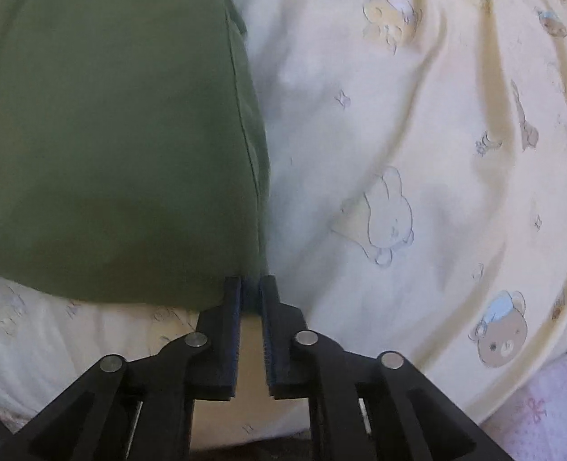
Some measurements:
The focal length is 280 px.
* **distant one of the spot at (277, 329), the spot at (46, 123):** The spot at (46, 123)
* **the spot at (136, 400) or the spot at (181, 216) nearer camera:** The spot at (136, 400)
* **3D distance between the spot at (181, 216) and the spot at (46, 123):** 121 millimeters
